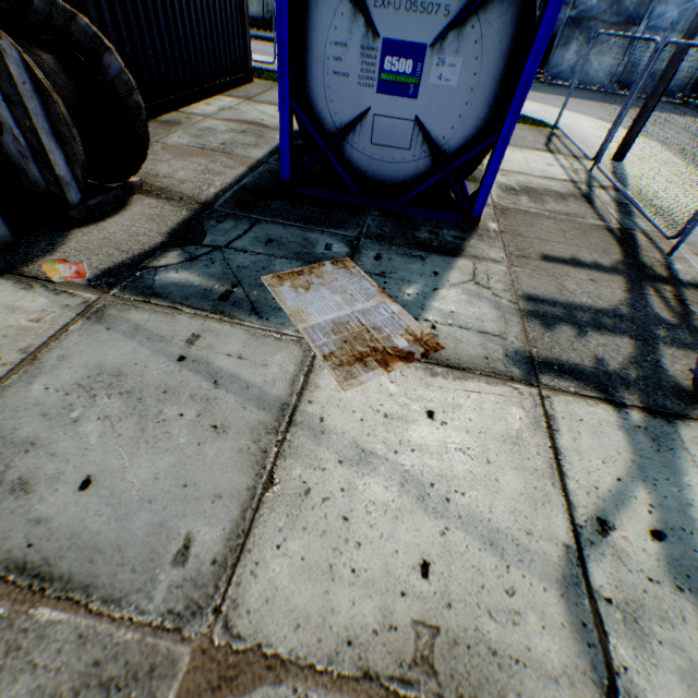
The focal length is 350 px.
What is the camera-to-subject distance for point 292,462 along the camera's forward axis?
2.22 meters

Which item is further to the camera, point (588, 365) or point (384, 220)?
point (384, 220)

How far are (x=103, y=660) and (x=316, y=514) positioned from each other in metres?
1.08

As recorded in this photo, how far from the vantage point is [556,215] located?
564cm

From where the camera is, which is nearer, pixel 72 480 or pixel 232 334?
pixel 72 480

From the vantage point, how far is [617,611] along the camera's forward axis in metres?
1.83

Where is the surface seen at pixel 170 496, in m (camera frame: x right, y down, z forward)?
(-1.02, 0.85, 2.00)

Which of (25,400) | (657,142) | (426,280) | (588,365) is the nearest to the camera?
(25,400)

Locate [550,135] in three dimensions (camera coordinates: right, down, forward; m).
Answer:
(5.64, -5.98, 9.79)

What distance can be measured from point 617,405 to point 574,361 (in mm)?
496

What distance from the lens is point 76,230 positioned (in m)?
3.83

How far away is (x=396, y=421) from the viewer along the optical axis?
2.52 meters

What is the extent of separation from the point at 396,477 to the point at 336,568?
634 millimetres

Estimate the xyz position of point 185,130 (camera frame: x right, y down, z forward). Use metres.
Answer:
(-3.13, -4.20, 6.70)

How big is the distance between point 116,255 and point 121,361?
5.14 ft

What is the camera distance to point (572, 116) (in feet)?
40.9

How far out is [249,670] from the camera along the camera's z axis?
153 centimetres

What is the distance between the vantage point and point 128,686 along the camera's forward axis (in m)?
1.45

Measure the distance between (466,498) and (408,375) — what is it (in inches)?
39.9

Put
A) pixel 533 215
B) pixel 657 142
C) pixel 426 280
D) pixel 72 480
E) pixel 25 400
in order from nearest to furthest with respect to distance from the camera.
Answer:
1. pixel 72 480
2. pixel 25 400
3. pixel 426 280
4. pixel 533 215
5. pixel 657 142

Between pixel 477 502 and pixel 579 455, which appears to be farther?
pixel 579 455

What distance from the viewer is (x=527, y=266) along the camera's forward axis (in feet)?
14.3

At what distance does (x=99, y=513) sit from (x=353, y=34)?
5.04 m
